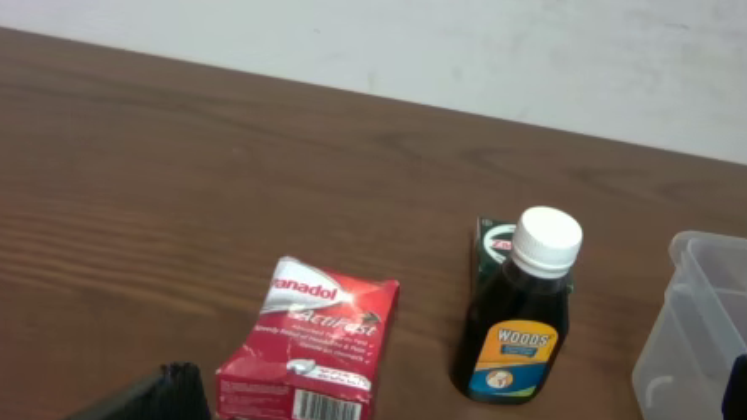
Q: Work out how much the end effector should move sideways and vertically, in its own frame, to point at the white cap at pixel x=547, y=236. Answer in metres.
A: 0.04 m right, then 0.05 m down
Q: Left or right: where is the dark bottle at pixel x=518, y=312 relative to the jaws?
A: right
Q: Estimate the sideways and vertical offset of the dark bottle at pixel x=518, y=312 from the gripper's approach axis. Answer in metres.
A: 0.03 m right, then 0.09 m down
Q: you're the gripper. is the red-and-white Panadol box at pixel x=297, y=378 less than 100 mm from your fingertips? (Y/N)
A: N
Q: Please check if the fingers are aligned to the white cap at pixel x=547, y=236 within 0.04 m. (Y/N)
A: N
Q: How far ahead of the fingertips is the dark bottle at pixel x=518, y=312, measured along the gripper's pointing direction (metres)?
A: 0.14 m
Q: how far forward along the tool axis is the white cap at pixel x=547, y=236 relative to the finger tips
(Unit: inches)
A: 6 in
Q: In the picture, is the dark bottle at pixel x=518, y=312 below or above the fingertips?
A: above
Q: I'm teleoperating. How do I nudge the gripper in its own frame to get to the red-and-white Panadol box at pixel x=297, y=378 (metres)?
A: 0.07 m left, then 0.11 m down, then 0.11 m forward
